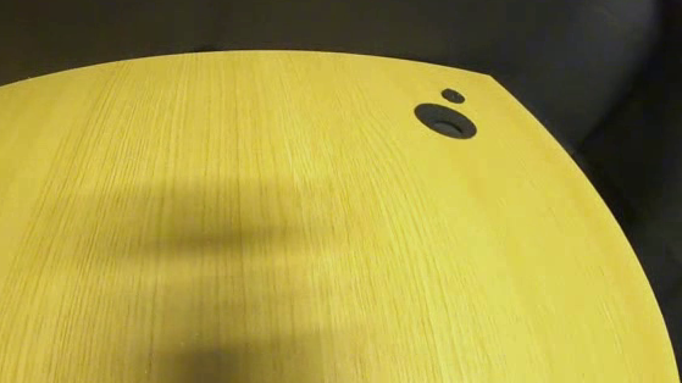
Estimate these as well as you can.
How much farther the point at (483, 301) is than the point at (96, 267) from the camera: 4 centimetres.
